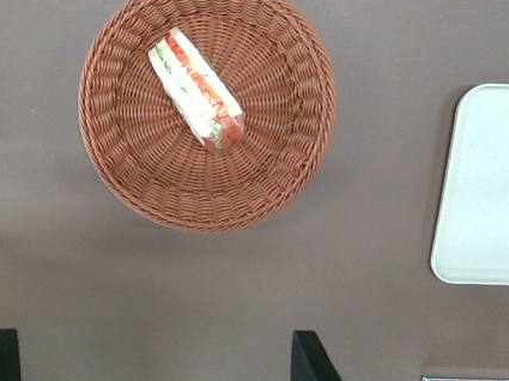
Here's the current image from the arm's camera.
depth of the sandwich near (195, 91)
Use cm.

47.8

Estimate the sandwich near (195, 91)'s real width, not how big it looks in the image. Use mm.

52

